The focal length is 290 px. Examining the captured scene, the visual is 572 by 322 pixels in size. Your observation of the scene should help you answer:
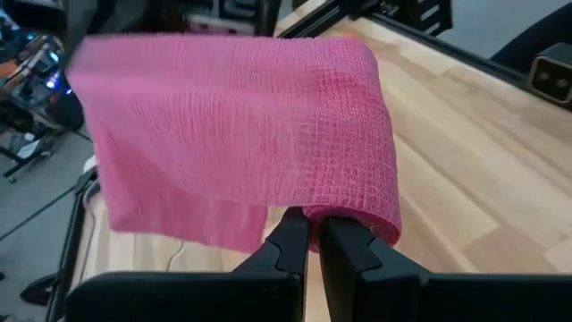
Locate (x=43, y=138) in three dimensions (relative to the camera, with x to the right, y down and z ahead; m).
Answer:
(-3.164, -0.331, 3.696)

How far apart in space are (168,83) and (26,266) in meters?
3.236

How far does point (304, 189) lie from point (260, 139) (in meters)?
0.028

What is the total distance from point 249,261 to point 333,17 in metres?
0.662

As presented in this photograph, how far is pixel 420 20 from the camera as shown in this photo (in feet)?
2.204

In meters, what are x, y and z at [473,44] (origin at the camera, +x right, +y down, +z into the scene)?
(0.958, -0.619, 1.483)

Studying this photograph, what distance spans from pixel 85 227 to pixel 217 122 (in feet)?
2.123

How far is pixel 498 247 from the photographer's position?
0.261m

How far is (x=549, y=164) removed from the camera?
28.1cm

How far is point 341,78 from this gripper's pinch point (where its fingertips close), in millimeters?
56

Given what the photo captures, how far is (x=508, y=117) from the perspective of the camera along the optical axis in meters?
0.327

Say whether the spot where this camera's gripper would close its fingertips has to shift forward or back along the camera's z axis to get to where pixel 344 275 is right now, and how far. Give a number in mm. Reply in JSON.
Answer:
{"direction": "back", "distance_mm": 40}

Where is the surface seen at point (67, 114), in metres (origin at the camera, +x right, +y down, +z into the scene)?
(-2.759, -0.610, 3.578)

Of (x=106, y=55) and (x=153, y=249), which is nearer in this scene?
(x=106, y=55)

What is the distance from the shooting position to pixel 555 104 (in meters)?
0.310

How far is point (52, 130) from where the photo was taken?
377.6 cm

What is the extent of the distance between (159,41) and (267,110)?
66mm

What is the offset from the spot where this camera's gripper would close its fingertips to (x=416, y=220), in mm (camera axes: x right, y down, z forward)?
(127, 41, 198)

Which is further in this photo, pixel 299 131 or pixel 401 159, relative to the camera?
pixel 401 159

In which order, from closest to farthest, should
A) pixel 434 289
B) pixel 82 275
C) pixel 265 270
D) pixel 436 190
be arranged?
pixel 434 289 → pixel 265 270 → pixel 436 190 → pixel 82 275

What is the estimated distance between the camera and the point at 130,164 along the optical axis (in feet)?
0.459

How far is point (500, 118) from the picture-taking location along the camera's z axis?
33.1cm

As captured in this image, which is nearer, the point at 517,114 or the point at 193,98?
the point at 193,98

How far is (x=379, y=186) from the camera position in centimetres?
9.5

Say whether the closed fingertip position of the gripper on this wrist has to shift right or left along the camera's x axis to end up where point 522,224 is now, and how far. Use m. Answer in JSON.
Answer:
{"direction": "right", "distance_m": 0.205}

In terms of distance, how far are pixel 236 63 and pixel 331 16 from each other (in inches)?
22.87

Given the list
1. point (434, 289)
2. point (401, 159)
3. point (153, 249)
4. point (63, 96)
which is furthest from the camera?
point (63, 96)
